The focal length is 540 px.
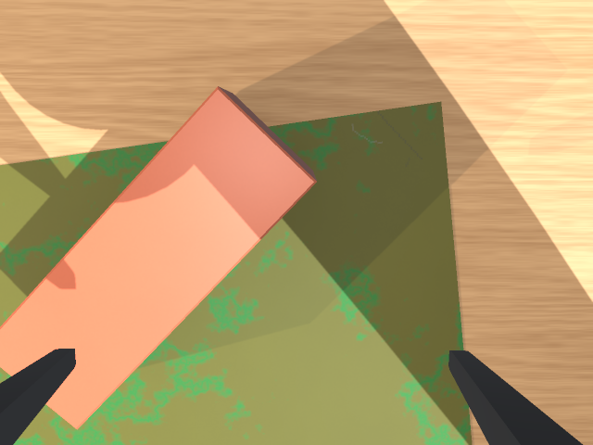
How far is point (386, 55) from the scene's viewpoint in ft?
0.647

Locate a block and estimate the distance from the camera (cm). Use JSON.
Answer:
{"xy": [157, 252], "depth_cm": 16.8}

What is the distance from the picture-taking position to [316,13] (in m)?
0.194

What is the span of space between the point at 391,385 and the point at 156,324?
103 millimetres

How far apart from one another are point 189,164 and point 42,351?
0.078m

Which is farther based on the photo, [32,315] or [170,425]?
[170,425]

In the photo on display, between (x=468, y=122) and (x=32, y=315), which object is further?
(x=468, y=122)

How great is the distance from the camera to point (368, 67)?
19.8cm

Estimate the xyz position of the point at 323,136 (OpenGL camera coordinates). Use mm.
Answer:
(10, 32, -202)

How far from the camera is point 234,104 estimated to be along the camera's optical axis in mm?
160

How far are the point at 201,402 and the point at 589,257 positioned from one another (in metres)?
0.166

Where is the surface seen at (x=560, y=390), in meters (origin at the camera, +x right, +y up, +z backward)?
(0.109, -0.069, -0.222)

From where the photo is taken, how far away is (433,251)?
210 millimetres

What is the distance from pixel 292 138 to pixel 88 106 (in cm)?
7.7

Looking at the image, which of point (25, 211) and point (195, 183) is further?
point (25, 211)

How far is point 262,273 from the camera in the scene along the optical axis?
0.212 metres

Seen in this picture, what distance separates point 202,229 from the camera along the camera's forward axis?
0.547ft

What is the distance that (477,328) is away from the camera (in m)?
0.217
